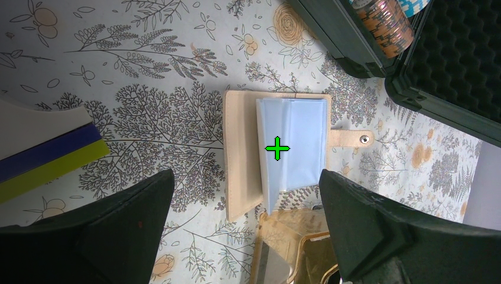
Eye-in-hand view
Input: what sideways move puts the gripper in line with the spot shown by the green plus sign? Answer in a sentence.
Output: The left-right offset of the spot shown by the green plus sign with respect to the end effector is 27 mm to the right.
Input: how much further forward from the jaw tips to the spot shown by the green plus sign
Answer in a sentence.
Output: Moving straight along its axis, the tool tip reaches the level of the spot shown by the green plus sign after 70 mm.
